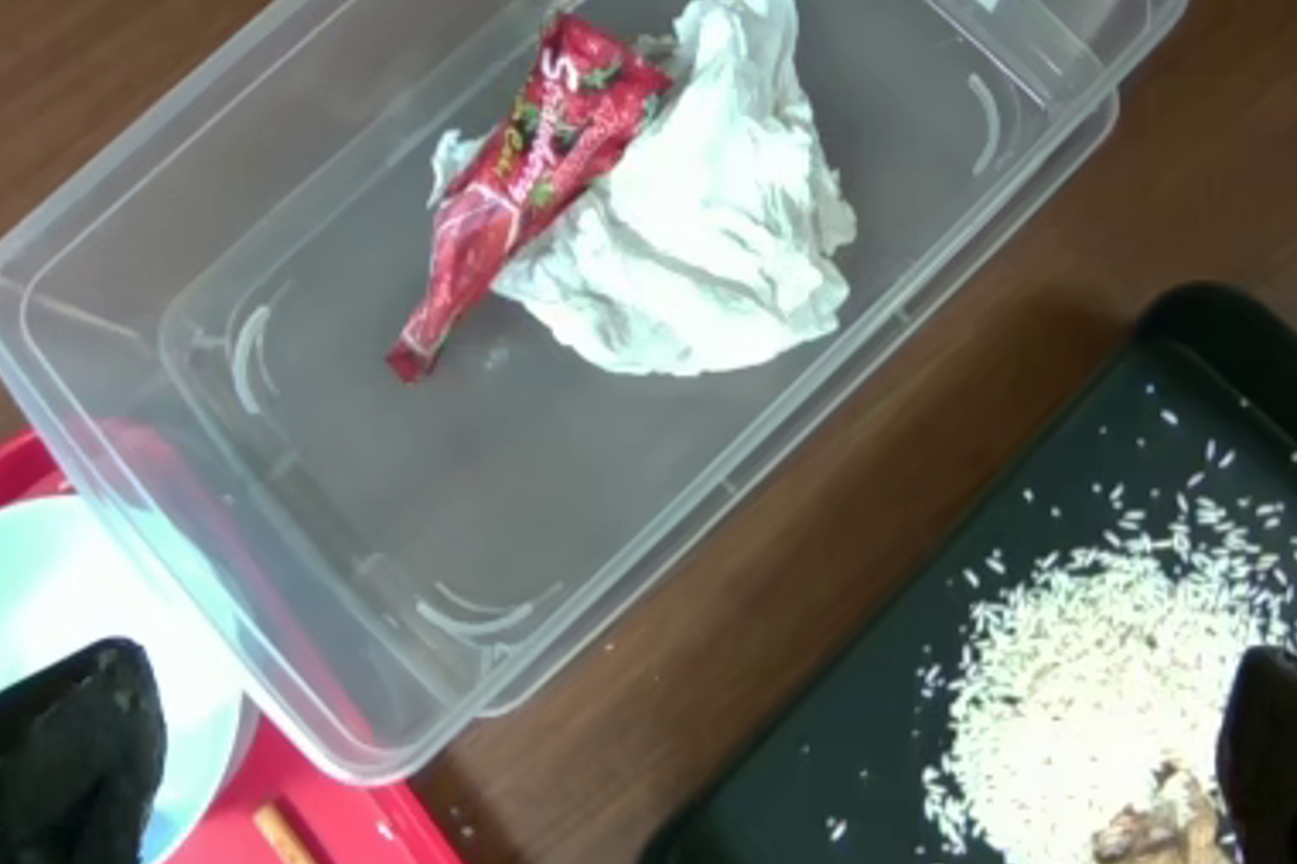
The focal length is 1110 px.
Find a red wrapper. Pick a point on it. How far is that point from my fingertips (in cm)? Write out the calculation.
Where the fingertips would meet: at (686, 698), depth ≈ 9.5 cm
Red wrapper: at (588, 93), depth ≈ 38.0 cm
Forward = object depth − fingertip depth = 38.0 − 9.5 = 28.5 cm
Right of the fingertips ≈ -3.4 cm
Down from the fingertips ≈ -10.2 cm
Straight-line distance = √(forward² + right² + down²) = √(28.5² + (-3.4)² + (-10.2)²) = 30.5 cm
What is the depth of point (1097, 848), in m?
0.347
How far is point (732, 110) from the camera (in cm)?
36.9
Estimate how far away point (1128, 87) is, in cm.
41.7
